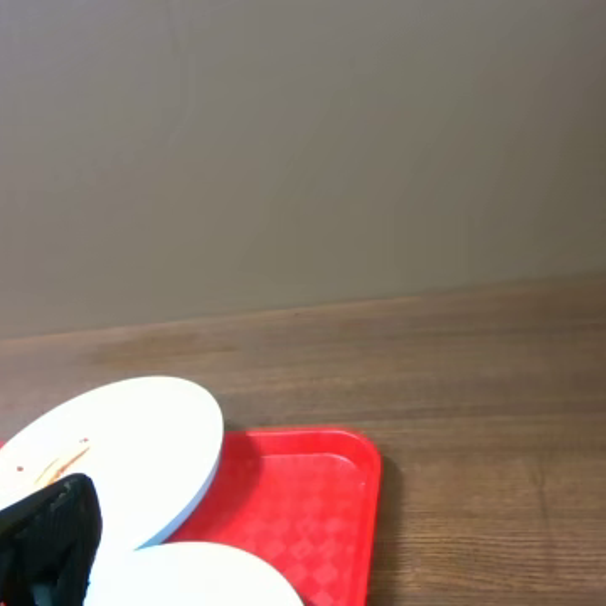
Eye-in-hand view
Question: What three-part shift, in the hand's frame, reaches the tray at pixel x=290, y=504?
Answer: left 4.8 cm; down 19.6 cm; forward 19.5 cm

